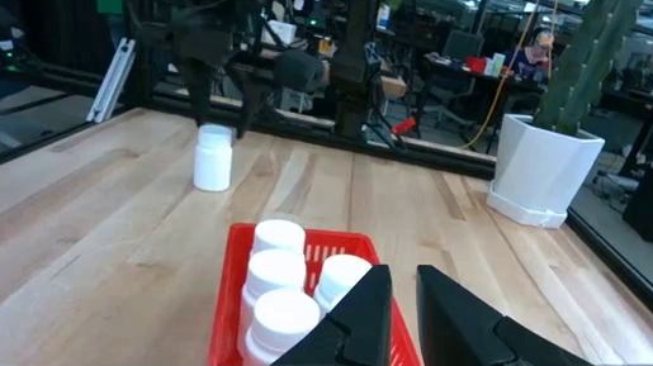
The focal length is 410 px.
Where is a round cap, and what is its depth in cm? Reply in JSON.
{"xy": [278, 233], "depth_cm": 29.7}
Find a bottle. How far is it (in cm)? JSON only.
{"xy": [287, 309], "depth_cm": 22.8}
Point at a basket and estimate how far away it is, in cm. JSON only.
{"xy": [326, 243], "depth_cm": 35.1}
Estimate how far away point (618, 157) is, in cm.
369.0
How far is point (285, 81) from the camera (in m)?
0.42
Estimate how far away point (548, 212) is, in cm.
61.3
